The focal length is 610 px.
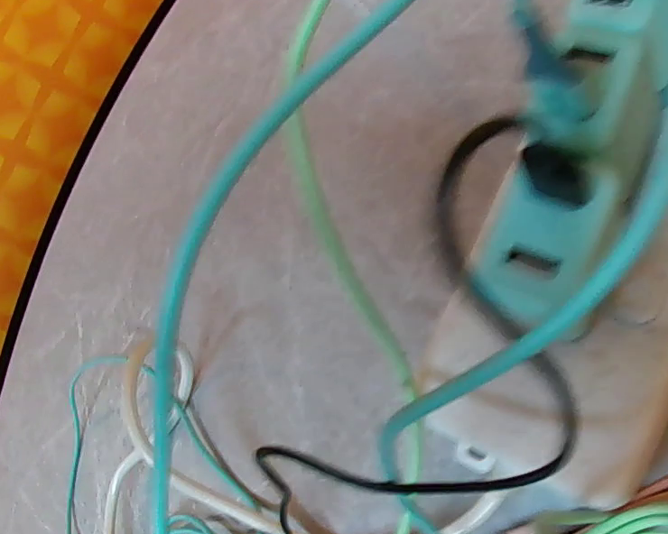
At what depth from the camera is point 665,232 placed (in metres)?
0.161

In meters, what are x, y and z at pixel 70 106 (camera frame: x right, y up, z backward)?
(-0.256, 0.161, -0.527)

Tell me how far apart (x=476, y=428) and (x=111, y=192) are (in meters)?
0.363

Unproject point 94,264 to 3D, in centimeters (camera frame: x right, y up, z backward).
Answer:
(-17.9, 0.6, -42.5)

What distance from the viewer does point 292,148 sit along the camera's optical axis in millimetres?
322

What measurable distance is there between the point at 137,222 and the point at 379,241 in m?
0.208

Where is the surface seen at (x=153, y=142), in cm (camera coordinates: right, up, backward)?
(-13.4, 9.4, -42.9)

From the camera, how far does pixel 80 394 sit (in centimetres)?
38.4

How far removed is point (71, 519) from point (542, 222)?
1.183 feet

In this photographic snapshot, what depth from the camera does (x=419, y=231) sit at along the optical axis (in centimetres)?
25.4

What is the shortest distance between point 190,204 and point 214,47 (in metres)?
0.140

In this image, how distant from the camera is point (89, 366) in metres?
0.386

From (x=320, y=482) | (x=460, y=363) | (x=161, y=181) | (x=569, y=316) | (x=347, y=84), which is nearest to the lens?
(x=569, y=316)

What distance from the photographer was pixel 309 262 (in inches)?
11.27

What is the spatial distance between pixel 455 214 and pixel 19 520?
0.410 m

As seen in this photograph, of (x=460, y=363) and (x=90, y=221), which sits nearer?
(x=460, y=363)

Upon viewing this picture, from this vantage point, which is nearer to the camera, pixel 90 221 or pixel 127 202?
pixel 127 202

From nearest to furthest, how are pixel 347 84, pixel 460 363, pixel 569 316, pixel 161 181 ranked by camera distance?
1. pixel 569 316
2. pixel 460 363
3. pixel 347 84
4. pixel 161 181

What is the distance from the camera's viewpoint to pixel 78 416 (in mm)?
380

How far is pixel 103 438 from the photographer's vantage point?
0.353 meters

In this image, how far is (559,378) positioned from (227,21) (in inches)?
14.83

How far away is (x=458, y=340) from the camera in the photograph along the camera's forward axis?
0.629 feet
